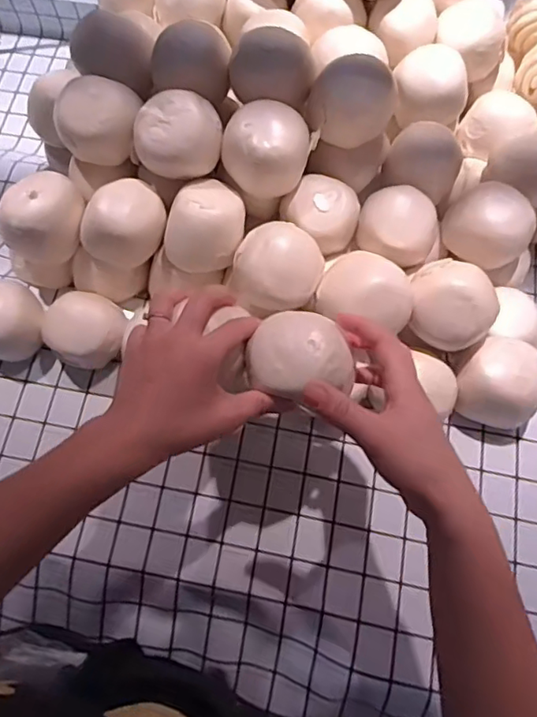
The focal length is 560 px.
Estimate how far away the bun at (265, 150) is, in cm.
57.2
